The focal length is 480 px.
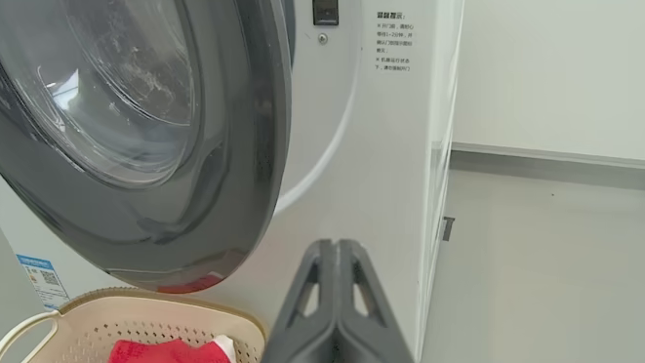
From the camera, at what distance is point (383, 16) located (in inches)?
15.35

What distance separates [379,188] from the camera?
1.516ft

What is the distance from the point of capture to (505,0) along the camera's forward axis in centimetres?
91.8

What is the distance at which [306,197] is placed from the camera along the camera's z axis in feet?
1.603

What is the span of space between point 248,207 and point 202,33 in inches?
4.51

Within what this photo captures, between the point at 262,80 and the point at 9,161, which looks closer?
the point at 262,80

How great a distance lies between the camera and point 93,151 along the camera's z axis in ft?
1.717

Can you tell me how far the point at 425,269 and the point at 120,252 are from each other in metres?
0.327

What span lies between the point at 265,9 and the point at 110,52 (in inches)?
12.84

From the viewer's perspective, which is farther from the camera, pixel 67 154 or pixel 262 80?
pixel 67 154

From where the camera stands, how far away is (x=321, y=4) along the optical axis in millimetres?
417

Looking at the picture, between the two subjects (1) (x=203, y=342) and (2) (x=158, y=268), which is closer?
(2) (x=158, y=268)

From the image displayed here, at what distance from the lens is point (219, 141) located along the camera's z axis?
1.071 ft

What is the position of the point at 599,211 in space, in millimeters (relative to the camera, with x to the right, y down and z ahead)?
(561, 58, 979)

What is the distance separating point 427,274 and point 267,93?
372 millimetres

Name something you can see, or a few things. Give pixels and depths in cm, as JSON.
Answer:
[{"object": "washing machine", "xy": [395, 132], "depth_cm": 43.0}]

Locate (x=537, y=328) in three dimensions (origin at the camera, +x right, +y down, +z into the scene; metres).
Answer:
(0.322, 0.218, 0.704)

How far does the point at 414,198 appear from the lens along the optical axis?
0.456 metres
